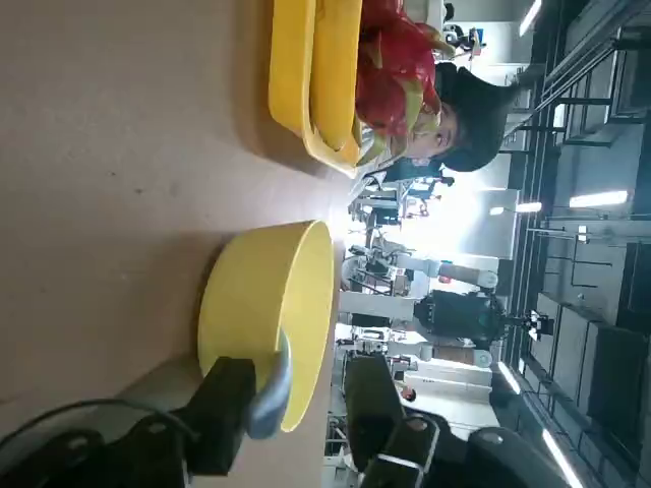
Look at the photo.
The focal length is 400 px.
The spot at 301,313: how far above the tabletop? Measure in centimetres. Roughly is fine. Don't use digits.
three centimetres
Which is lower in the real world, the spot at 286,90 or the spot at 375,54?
the spot at 286,90
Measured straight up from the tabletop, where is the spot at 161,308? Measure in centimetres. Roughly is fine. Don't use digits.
zero centimetres
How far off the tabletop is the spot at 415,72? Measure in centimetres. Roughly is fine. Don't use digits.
nine centimetres
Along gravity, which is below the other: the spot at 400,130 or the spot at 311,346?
the spot at 311,346
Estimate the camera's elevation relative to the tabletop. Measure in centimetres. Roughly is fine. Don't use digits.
ten centimetres
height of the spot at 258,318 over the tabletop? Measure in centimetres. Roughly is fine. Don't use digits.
four centimetres
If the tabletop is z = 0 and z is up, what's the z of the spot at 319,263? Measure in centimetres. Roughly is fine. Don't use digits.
four centimetres
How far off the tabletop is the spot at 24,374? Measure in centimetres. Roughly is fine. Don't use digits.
zero centimetres
